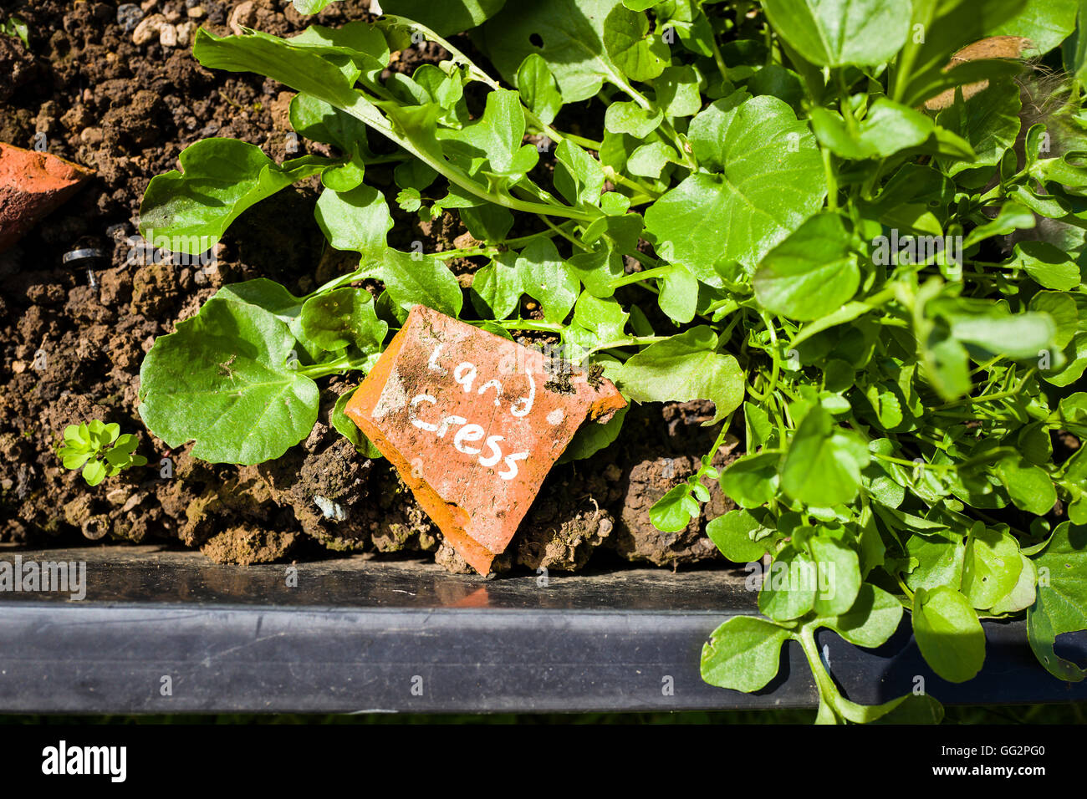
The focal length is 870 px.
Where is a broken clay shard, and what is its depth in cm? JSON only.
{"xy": [473, 425], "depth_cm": 22.5}
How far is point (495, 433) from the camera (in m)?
0.23
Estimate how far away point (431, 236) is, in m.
0.26
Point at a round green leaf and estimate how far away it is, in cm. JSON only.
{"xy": [228, 386], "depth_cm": 23.1}
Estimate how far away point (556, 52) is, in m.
0.25
